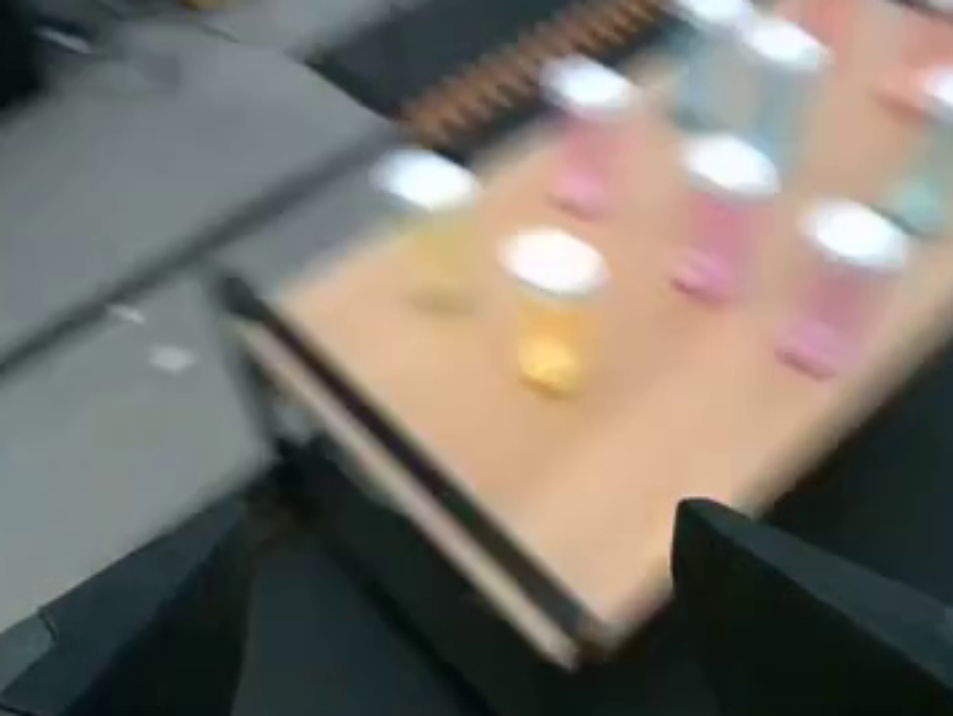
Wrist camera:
[request] For an observer opposite the camera and looking at it, does the white cap at (553, 263) appear to the left of the pink bottle at (860, 244)?
[reply] no
[request] If the pink bottle at (860, 244) were pushed a little toward the right edge of the frame, would it get farther from the centre?
[reply] yes
[request] Should a stitched panorama frame go on the right or left edge to reveal more space on the side of the gripper opposite the white cap at (553, 263)?
[reply] left
